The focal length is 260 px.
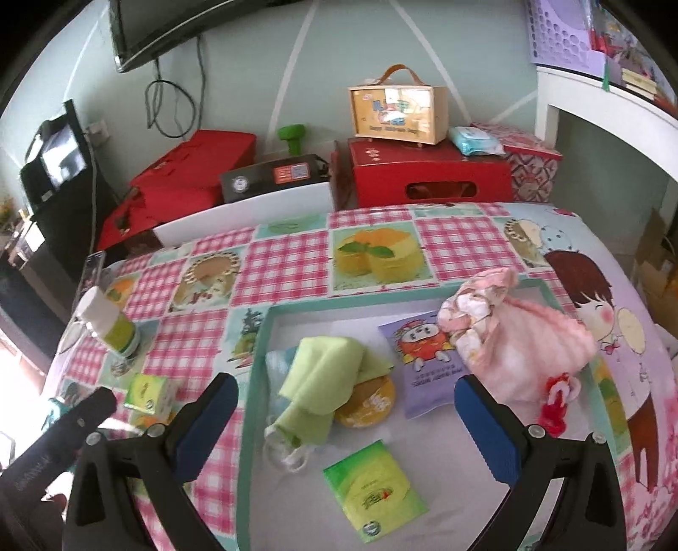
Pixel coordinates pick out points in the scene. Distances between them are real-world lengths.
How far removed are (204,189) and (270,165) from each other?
13.9 cm

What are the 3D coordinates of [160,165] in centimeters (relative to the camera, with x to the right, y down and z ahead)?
(-43.1, -31.5, 44.2)

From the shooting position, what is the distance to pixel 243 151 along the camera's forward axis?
506 millimetres

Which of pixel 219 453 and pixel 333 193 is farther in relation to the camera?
pixel 333 193

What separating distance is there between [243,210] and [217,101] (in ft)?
1.401

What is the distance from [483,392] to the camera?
0.272 feet

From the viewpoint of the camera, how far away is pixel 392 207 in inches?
15.46

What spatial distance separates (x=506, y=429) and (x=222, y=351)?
272 mm

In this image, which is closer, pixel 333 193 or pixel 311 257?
pixel 311 257

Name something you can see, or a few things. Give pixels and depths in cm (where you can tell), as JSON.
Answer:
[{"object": "green tissue pack", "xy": [373, 488], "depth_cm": 13.6}, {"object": "pink drawstring pouch", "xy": [521, 339], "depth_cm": 16.8}, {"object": "purple packet", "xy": [424, 360], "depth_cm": 19.6}, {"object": "green box", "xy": [148, 392], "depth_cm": 20.6}, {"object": "white mask", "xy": [284, 445]}, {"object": "teal-rimmed tray", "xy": [259, 365], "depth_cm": 21.4}]

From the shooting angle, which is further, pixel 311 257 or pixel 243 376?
pixel 311 257

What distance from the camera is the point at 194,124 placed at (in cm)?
54.0

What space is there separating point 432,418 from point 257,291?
0.244 meters

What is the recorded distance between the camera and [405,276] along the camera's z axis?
0.293m

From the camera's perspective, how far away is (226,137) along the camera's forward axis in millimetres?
542

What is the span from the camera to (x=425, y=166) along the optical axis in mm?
429

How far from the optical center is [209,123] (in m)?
0.551

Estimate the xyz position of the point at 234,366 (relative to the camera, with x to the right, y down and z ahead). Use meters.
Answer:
(-0.112, 0.070, 0.246)
